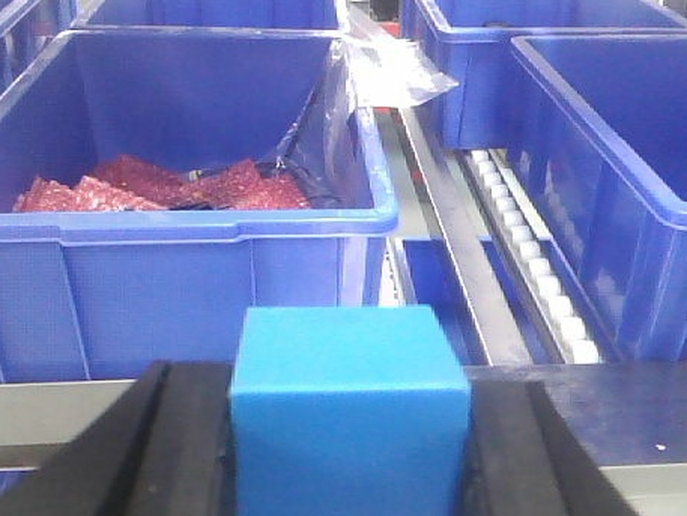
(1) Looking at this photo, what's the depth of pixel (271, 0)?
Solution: 130.4 centimetres
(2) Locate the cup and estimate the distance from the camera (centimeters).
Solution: not in the image
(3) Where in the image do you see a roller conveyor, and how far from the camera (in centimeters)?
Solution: (526, 238), 85.2 centimetres
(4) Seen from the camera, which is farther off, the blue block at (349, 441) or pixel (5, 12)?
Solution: pixel (5, 12)
